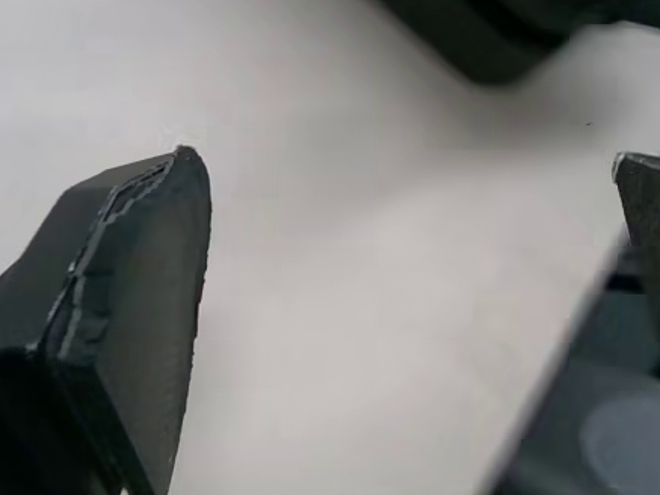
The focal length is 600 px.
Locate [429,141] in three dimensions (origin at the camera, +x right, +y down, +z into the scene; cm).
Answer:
(2.7, -2.9, 16.1)

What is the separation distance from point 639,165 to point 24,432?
87 millimetres

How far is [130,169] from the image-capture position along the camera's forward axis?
0.267ft

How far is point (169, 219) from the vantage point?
0.08m

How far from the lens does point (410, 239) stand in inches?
5.88

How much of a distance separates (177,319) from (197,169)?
0.081 ft

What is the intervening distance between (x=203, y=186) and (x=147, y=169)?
0.01m

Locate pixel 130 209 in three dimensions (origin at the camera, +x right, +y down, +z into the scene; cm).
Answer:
(-2.2, -0.4, 6.8)

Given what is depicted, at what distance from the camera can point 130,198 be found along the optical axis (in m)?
0.07

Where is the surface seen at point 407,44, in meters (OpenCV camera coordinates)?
(0.023, -0.060, 0.171)

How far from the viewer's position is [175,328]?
0.08 meters

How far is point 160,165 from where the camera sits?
8.2 centimetres

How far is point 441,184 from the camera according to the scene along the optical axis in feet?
0.52

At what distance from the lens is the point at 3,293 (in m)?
0.06

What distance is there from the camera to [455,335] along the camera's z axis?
143mm

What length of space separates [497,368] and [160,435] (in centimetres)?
9.2

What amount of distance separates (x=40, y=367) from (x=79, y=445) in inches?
0.44
